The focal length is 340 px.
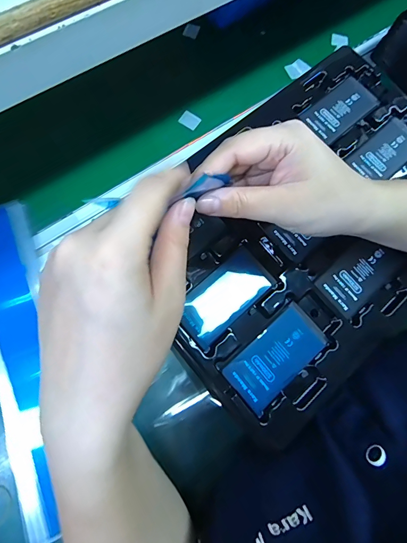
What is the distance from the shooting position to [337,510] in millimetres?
209

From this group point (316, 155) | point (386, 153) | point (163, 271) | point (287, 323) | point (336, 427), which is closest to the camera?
point (163, 271)

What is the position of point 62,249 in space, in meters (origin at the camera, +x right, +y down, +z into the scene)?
(-0.067, -0.011, 0.161)

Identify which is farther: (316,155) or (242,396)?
(242,396)

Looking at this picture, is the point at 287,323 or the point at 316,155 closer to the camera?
the point at 316,155

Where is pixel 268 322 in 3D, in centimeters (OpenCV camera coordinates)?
(5.4, 4.1, 29.3)

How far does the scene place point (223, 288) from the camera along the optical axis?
0.531 meters

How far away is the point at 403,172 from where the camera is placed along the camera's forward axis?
1.134ft

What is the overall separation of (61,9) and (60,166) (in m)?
0.323

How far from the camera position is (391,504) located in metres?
0.194

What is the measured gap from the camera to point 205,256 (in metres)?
0.297

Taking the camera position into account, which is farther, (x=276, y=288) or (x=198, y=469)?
(x=198, y=469)

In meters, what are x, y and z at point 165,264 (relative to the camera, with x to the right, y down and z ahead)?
(-0.020, -0.004, 0.181)

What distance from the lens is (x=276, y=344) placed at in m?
0.290

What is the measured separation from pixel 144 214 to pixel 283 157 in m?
0.103

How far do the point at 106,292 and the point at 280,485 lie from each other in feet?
0.600

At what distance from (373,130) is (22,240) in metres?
0.388

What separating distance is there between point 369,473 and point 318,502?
0.035 meters

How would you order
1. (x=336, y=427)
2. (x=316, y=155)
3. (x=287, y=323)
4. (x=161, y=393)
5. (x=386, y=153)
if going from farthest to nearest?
(x=161, y=393) → (x=386, y=153) → (x=287, y=323) → (x=336, y=427) → (x=316, y=155)

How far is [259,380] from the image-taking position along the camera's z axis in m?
0.283

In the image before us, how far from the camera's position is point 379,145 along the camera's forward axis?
0.339 meters

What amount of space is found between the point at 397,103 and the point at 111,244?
0.336 m

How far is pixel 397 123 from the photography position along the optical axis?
0.346 metres
